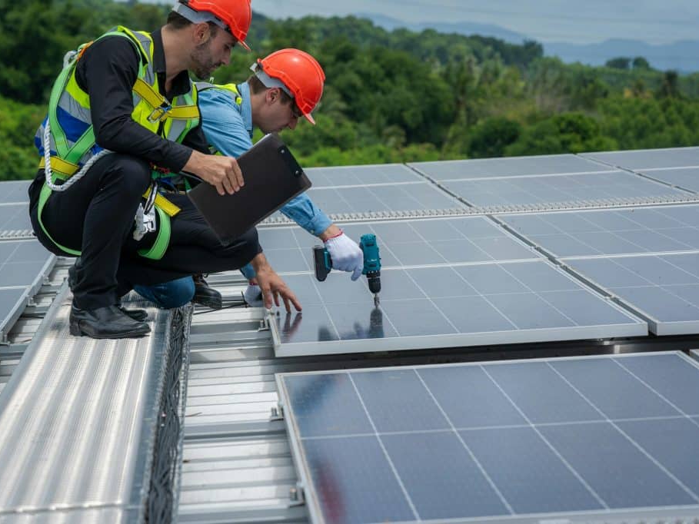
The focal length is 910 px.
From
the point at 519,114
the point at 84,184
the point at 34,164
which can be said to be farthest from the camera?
the point at 519,114

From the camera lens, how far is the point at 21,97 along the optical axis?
5723 cm

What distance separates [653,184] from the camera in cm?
921

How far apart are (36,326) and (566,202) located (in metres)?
4.83

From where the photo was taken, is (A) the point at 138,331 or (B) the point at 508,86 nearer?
(A) the point at 138,331

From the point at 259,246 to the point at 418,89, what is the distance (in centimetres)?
6303

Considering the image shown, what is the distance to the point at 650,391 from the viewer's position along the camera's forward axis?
425cm

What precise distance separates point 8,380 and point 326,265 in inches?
76.0

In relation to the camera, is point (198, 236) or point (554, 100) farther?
point (554, 100)

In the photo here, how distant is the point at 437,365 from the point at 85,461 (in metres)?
1.82

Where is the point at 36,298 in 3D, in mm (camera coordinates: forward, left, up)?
(6214, 2149, -251)

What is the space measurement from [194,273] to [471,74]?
6886 cm

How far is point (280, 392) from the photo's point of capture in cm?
431

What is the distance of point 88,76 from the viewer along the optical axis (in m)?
4.68

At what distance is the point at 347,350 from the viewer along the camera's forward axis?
4821 mm

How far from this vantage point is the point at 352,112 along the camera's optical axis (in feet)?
197

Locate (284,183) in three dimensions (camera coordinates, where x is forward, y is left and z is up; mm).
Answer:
(4918, 354, 427)

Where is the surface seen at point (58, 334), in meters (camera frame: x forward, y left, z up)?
(5.05, 1.63, -0.41)

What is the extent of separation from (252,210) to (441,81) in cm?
6614

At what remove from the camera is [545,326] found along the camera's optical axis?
4977 mm

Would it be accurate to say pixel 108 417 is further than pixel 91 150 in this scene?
No

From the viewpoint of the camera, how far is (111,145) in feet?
15.3

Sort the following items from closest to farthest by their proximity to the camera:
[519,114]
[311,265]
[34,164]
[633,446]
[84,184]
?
[633,446] < [84,184] < [311,265] < [34,164] < [519,114]
